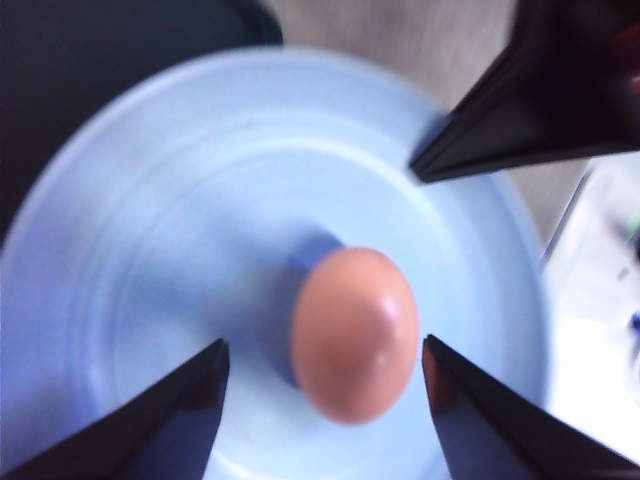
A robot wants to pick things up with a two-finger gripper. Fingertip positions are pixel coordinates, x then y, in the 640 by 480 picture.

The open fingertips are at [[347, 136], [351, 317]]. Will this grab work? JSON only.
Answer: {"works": false, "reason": "finger_hits_object"}

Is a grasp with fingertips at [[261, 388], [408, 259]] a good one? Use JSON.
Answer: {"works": true}

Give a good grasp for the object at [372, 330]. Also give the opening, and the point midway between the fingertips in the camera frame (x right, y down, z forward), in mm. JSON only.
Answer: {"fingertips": [[263, 323], [421, 331]], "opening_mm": 69, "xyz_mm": [5, 37, 191]}

